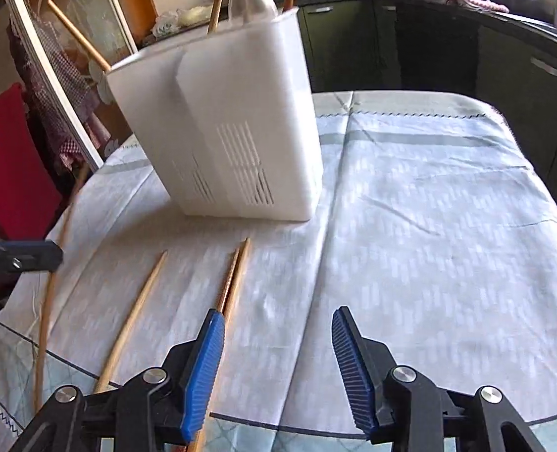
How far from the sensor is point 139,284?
0.242 metres

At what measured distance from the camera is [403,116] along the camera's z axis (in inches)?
13.32

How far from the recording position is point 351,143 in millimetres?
312

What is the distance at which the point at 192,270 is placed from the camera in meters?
0.240

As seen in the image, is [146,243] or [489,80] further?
[489,80]

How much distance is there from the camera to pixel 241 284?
220 millimetres

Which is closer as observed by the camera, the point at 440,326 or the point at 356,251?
the point at 440,326

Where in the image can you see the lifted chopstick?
[52,274]

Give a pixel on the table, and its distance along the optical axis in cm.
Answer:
(450, 225), 21.2 cm

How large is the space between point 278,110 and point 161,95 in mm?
83

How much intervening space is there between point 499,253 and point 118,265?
33.2 centimetres

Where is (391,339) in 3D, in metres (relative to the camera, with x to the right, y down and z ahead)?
(0.069, 0.067, 0.166)

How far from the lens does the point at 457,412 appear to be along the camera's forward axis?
0.062 metres

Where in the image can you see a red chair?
[5,165]

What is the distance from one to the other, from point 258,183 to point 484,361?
19.9 centimetres

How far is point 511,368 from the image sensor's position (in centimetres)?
12.8

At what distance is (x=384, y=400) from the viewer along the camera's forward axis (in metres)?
0.069

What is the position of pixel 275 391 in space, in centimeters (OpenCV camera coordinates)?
(-0.2, 9.6, 15.9)

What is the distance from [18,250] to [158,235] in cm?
14.9
